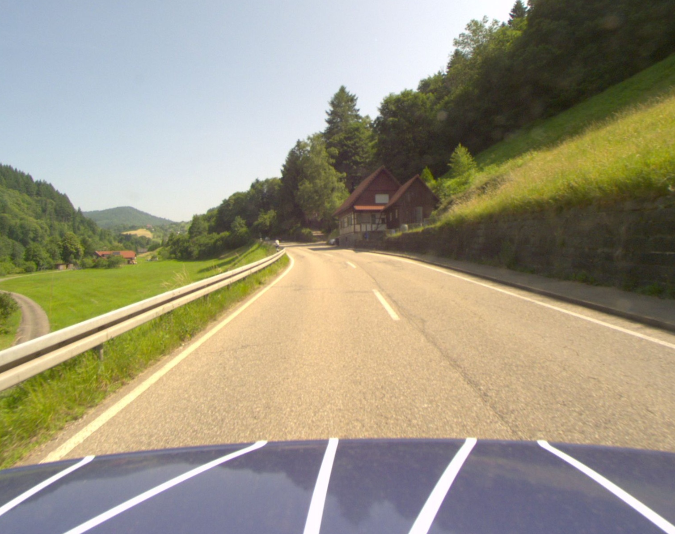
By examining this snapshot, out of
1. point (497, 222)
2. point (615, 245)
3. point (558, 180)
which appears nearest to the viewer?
point (615, 245)

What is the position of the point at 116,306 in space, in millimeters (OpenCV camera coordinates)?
(-31458, 5500, 58269)

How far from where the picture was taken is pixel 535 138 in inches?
1739

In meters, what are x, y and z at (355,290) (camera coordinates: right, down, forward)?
(0.55, 0.66, 12.06)

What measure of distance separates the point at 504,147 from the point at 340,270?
44.2 meters

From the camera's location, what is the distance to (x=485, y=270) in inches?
610

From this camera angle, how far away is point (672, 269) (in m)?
7.83

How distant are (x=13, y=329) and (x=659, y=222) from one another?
5343 centimetres

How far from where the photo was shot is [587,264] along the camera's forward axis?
34.2 ft

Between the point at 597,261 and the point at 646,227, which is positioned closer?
the point at 646,227

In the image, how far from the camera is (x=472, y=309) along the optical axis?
8759 millimetres

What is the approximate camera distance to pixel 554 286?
1092cm

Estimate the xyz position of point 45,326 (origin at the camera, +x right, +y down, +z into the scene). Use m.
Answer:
(-33.55, 6.70, 47.27)

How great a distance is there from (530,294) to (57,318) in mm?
60055

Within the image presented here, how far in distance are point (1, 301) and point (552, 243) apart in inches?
2417

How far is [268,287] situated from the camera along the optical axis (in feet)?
45.4

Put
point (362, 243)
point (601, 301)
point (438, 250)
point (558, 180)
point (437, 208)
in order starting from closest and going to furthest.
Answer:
point (601, 301)
point (558, 180)
point (438, 250)
point (437, 208)
point (362, 243)

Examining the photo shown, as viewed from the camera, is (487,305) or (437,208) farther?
(437,208)

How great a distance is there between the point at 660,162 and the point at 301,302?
28.7 ft

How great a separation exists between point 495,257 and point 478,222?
8.78 feet

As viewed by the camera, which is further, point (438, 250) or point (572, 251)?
point (438, 250)

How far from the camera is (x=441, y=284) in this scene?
1268 centimetres

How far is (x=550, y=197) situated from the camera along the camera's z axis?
39.8ft
